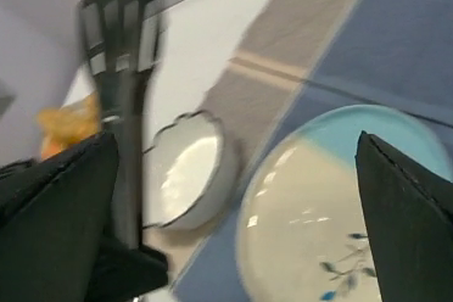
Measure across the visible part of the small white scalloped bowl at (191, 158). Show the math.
Physical span ≈ 13.3 cm
Edges: (192, 113), (192, 228)
Apparent span = 228 − 113 = 115 px
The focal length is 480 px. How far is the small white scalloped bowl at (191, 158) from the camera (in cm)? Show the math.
Distance from the camera = focal length × physical span / apparent span = 480 × 13.3 / 115 = 55.5 cm
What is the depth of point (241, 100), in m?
0.585
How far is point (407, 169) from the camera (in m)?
0.109
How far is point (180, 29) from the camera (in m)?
0.793
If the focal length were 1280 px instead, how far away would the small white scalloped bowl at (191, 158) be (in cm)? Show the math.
Distance from the camera = focal length × physical span / apparent span = 1280 × 13.3 / 115 = 148.0 cm
